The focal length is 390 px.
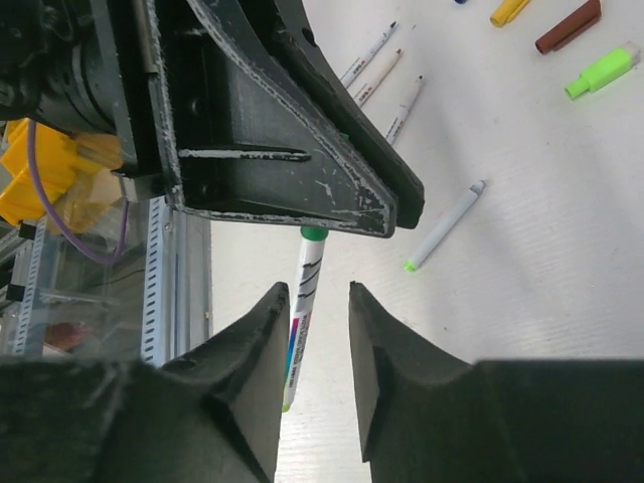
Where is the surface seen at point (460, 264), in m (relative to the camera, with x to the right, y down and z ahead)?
(0.095, 0.014, 0.271)

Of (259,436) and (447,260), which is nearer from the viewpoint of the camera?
(259,436)

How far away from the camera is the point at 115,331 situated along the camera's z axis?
1.675ft

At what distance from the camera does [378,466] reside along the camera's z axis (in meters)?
0.081

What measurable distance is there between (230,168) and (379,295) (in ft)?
0.604

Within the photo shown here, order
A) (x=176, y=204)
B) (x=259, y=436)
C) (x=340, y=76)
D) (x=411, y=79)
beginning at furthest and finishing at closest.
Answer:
(x=340, y=76), (x=411, y=79), (x=176, y=204), (x=259, y=436)

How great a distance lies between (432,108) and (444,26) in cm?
7.9

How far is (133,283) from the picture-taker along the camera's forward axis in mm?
515

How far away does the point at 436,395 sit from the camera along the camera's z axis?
0.148 ft

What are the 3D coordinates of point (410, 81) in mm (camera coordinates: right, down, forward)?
(75, -142, 339)

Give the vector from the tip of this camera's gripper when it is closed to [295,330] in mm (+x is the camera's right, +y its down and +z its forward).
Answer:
(-11, 19, 17)

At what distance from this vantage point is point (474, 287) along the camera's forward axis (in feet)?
0.860

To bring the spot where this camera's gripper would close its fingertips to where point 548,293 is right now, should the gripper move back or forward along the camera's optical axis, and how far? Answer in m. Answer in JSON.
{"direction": "forward", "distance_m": 0.087}

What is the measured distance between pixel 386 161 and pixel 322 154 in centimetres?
2.5

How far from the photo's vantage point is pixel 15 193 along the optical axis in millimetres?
685

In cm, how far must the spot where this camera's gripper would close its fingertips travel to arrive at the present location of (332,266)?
18.3

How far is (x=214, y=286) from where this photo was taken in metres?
0.411

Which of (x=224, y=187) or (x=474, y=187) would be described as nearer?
(x=224, y=187)

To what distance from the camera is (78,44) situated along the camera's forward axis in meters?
0.161

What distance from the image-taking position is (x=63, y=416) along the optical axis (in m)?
0.032

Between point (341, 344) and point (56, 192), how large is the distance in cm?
66.7

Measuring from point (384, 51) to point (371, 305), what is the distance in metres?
0.322

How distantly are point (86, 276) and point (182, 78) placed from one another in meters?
0.582

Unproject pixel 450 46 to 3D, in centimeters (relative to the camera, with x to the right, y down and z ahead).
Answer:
(10.6, -16.5, 32.5)

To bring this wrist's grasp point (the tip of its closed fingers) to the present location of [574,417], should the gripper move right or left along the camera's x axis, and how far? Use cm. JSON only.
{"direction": "right", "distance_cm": 2.2}

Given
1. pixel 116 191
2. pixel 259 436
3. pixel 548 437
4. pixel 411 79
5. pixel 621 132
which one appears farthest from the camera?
pixel 116 191

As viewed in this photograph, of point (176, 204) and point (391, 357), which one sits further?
point (176, 204)
